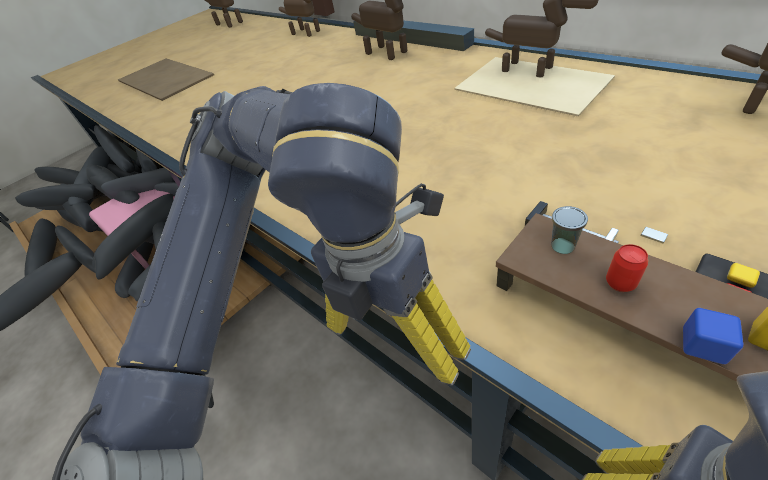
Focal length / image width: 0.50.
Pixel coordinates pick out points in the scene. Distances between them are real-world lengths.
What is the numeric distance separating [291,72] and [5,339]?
2311 mm

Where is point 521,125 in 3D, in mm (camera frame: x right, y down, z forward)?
(519, -432, 1490)

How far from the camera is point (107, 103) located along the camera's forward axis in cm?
233.5

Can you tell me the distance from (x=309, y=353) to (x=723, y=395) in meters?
1.600

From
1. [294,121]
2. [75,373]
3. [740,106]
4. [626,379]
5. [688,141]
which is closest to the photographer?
[294,121]

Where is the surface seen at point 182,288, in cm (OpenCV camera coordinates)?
(-23.0, 5.5, 45.0)

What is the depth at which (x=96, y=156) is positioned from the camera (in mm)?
2598

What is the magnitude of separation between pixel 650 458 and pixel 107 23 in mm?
5033

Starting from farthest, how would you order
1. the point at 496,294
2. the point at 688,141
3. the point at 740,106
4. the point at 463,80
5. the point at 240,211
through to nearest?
the point at 463,80 → the point at 740,106 → the point at 688,141 → the point at 496,294 → the point at 240,211

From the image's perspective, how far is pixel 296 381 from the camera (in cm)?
186.3

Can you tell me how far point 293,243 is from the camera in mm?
1208

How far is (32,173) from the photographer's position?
381.0cm

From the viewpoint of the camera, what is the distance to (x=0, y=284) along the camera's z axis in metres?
2.709

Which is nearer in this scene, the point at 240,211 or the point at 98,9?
the point at 240,211

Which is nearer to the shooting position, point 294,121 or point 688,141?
point 294,121

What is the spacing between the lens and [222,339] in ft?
6.883

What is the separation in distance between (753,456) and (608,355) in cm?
70.1

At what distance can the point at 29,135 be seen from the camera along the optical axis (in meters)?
3.684

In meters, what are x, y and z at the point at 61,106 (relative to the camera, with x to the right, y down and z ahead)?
(-3.083, -1.276, 3.775)

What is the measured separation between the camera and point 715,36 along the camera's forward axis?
9.401 ft

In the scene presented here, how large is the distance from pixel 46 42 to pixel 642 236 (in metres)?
4.784

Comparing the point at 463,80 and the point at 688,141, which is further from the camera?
the point at 463,80

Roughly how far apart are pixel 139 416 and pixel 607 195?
1224 mm
